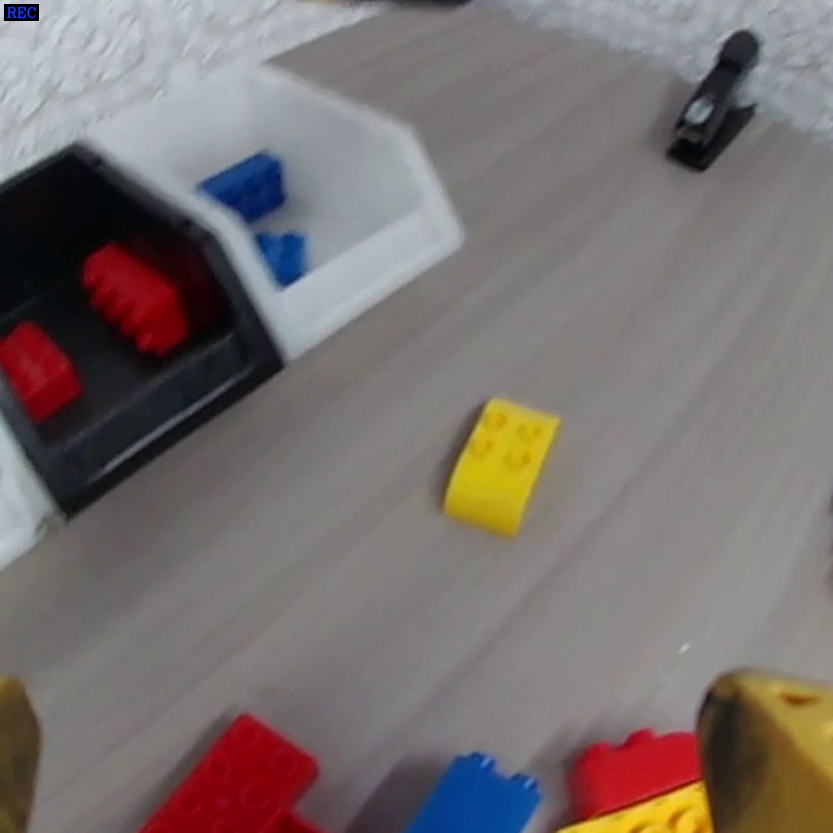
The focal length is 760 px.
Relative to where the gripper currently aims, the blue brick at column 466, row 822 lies 1 inch right and 5 inches down.
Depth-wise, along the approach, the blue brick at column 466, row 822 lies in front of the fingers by 2 inches.
